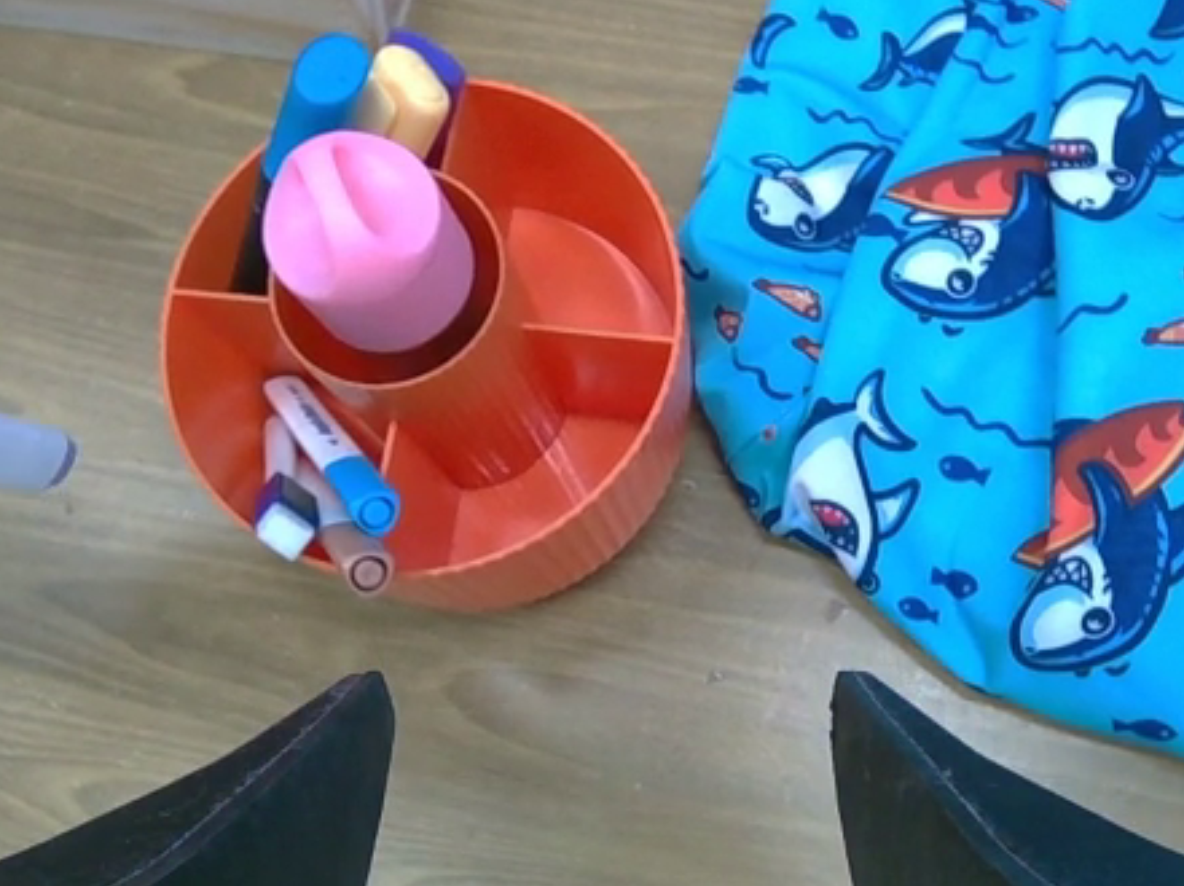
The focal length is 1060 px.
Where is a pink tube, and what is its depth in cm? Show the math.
Location: (369, 245)
Edges: (285, 160), (453, 318)
Span in the image = √((453 − 285)² + (318 − 160)²) = 231 px
Real span ≈ 5.0 cm
Depth = focal length × real span / span in the image = 1060 × 5.0 / 231 = 22.9 cm
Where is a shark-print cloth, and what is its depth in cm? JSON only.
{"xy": [1075, 345], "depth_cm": 31.3}
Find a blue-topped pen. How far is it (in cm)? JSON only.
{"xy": [328, 76], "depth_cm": 24.7}
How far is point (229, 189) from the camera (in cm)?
30.5
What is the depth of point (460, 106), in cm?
29.9
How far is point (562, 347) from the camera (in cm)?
29.5
